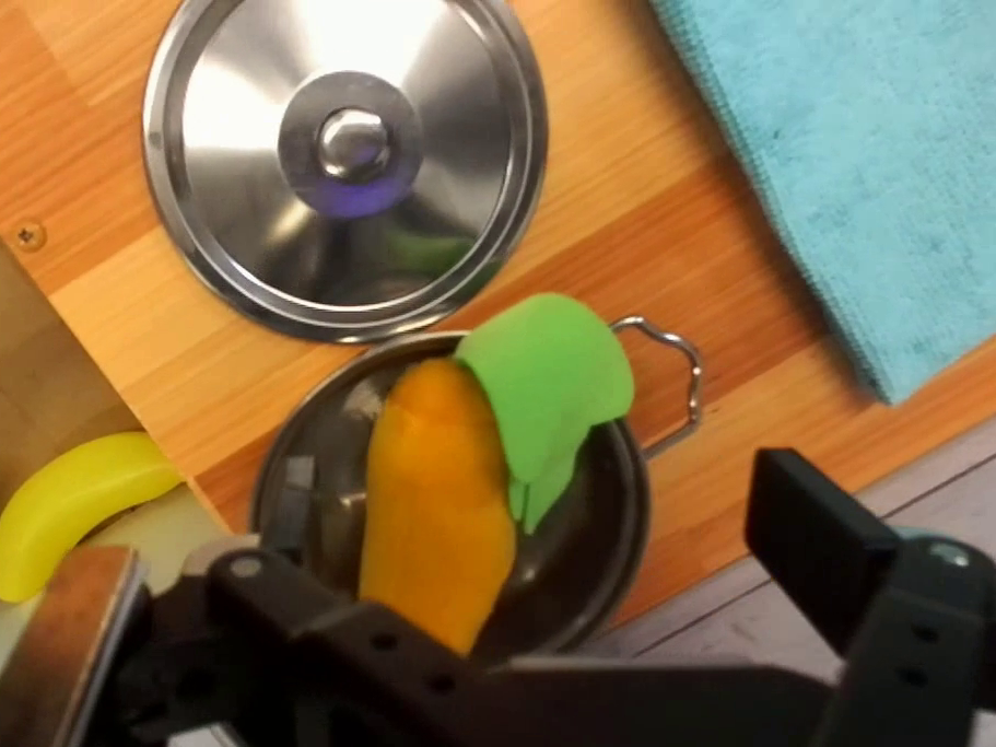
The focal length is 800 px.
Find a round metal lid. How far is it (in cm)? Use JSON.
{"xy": [347, 132], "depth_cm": 19.6}
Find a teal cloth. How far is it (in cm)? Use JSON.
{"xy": [911, 107], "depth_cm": 19.6}
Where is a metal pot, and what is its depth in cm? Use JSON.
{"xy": [581, 553], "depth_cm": 20.4}
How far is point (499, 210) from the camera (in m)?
0.205
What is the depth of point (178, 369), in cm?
21.1
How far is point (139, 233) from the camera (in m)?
0.200
